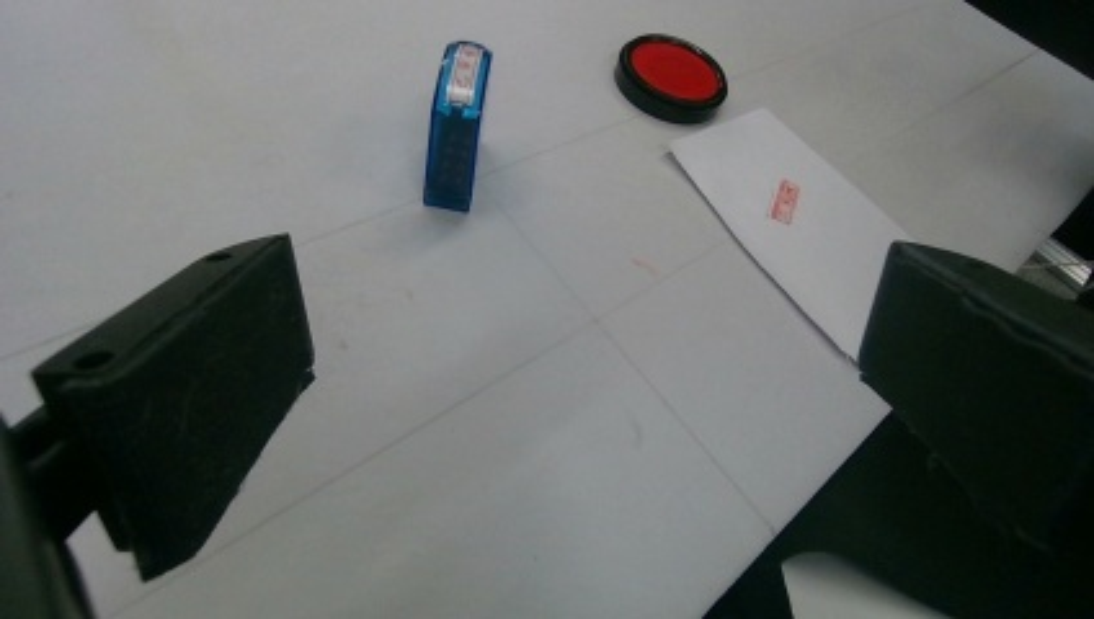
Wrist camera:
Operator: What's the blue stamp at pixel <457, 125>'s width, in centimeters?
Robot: roughly 1.8 centimeters
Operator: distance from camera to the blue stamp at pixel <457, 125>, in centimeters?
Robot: roughly 21.7 centimeters
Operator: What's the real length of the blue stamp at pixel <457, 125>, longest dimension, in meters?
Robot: roughly 0.068 meters
